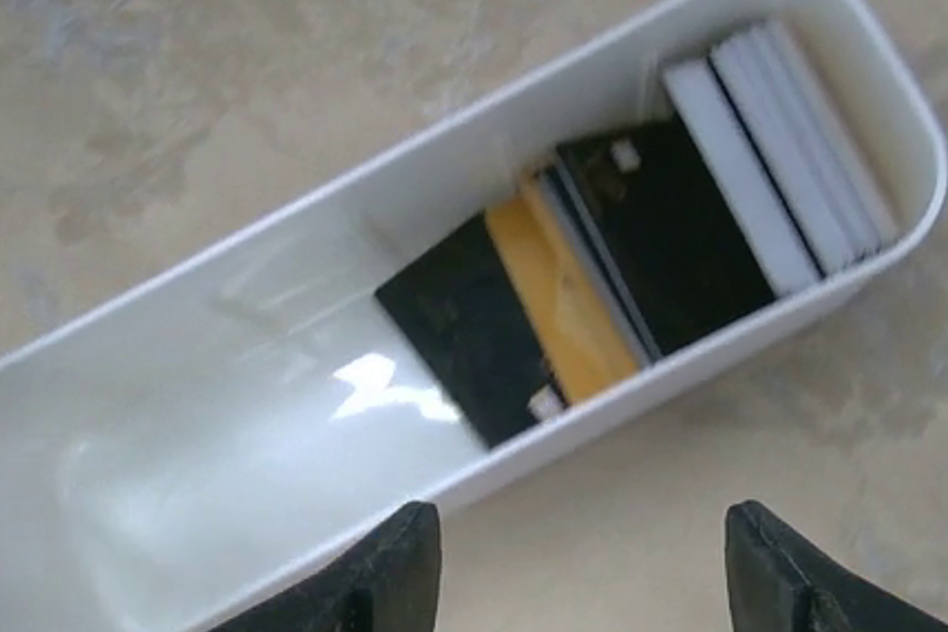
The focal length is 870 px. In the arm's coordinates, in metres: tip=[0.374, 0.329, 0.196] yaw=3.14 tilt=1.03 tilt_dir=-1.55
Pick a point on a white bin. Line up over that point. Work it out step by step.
White bin: pixel (173, 454)
Where the gripper would land: (605, 533)
Offset right in the image ≈ -0.168 m
Offset up in the image ≈ 0.031 m
Image right, in the arm's axes = (cos(yaw), sin(yaw)) = (cos(3.14), sin(3.14)) = (-1.000, 0.002)
Image up, in the arm's axes = (-sin(yaw), cos(yaw)) = (-0.002, -1.000)
Move = offset right × image right + offset up × image up = -0.168 × (-1.000, 0.002) + 0.031 × (-0.002, -1.000) = (0.168, -0.031) m
Goal = tip + move = (0.374, 0.329) + (0.168, -0.031) = (0.542, 0.298) m
Length of the move = √(0.168² + (-0.031)²) = 0.171 m
Already lined up (within 0.02 m)? 0.171 ≥ 0.02, so no
